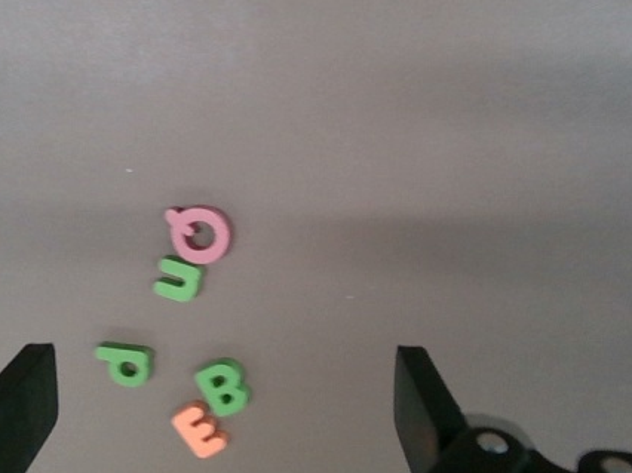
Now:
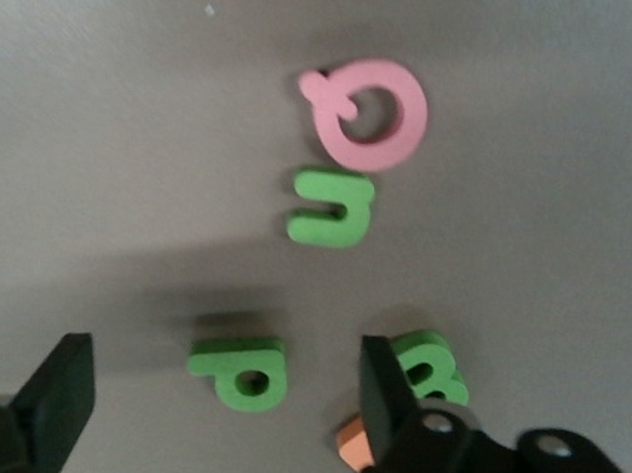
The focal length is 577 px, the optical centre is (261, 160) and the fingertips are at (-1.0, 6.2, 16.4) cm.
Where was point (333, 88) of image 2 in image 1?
[181, 219]
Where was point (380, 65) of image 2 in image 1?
[206, 212]
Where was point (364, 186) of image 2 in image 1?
[194, 270]
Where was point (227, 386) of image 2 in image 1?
[115, 368]
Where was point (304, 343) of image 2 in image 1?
[160, 351]
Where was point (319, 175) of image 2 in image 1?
[172, 261]
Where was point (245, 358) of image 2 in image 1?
[127, 354]
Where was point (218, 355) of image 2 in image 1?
[112, 349]
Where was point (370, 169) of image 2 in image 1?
[197, 263]
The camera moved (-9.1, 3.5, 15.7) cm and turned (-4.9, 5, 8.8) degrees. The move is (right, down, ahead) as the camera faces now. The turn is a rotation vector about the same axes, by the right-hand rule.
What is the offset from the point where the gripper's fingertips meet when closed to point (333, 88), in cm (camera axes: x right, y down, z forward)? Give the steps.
Same point in image 1: (181, 219)
Lens distortion: small
With the camera's turn undone = (181, 219) rotated by (4.9, -5, -8.8) degrees = (136, 186)
Disparity in x = 136 − 333 = -197 px
Pixels from centre = 136 − 261 = -125 px
Depth = (focal length × move right − pixels from centre × move ahead) / disparity = (577 × (-9.1) − (-125) × 15.7) / (-197) = (-5250.7 − (-1962.5)) / (-197) = -3288.2 / (-197) = 16.7 cm
Right of the camera = (x − centre x) × depth / focal length = (333 − 261) × 16.7 / 577 = 2.1 cm
Down from the camera = (y − centre y) × depth / focal length = (88 − 160) × 16.7 / 577 = -2.1 cm
Offset = (right, down, depth) − fingertips = (2.1, -2.1, 16.7) − (-1.0, 6.2, 16.4) = (3.1, -8.3, 0.3) cm
Is that point where the fingertips would close? no
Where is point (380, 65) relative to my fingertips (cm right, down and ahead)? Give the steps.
Same point in image 1: (206, 212)
Lens distortion: small
With the camera's turn undone = (206, 212) rotated by (4.9, -5, -8.8) degrees = (160, 175)
Disparity in x = 160 − 380 = -220 px
Pixels from centre = 160 − 261 = -101 px
Depth = (focal length × move right − pixels from centre × move ahead) / disparity = (577 × (-9.1) − (-101) × 15.7) / (-220) = (-5250.7 − (-1585.7)) / (-220) = -3665 / (-220) = 16.7 cm
Right of the camera = (x − centre x) × depth / focal length = (380 − 261) × 16.7 / 577 = 3.4 cm
Down from the camera = (y − centre y) × depth / focal length = (65 − 160) × 16.7 / 577 = -2.7 cm
Offset = (right, down, depth) − fingertips = (3.4, -2.7, 16.7) − (-1.0, 6.2, 16.4) = (4.4, -8.9, 0.3) cm
Is that point where the fingertips would close? no
